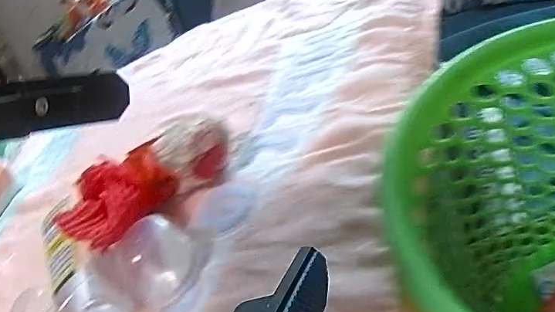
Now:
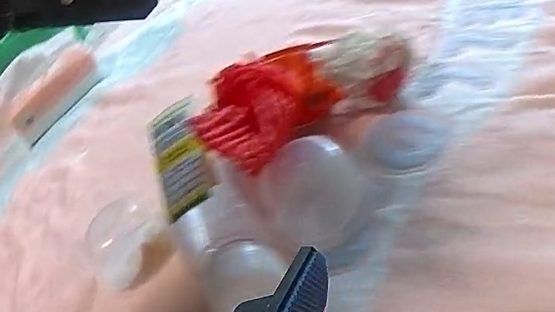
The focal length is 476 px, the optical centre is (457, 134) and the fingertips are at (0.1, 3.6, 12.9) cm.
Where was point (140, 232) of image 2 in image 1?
out of view
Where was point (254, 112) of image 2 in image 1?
[105, 204]
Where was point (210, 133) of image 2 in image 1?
[68, 226]
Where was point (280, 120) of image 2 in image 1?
[123, 208]
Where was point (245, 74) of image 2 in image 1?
[99, 173]
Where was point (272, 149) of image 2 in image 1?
[117, 232]
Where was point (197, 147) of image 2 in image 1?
[67, 238]
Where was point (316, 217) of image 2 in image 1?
[160, 282]
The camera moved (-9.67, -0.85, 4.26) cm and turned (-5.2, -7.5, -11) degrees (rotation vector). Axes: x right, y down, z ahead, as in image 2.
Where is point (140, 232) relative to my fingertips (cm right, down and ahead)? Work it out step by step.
Same point in image 1: out of view, so can't triangulate
Depth ~ 24.3 cm
Right of the camera ~ -19.6 cm
Down from the camera ~ 6.1 cm
From the fingertips = (right, down, depth) - fingertips = (-19.6, 6.1, 24.3) - (0.1, 3.6, 12.9) = (-19.7, 2.5, 11.4) cm
If I closed now, would that point be between the fingertips? no
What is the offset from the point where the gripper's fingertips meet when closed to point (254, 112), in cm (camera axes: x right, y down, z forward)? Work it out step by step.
Same point in image 1: (105, 204)
Lens distortion: too large to triangulate
Depth ~ 25.1 cm
Right of the camera ~ -11.5 cm
Down from the camera ~ -1.3 cm
From the fingertips = (right, down, depth) - fingertips = (-11.5, -1.3, 25.1) - (0.1, 3.6, 12.9) = (-11.6, -4.9, 12.2) cm
If I closed now, would that point be between the fingertips? no
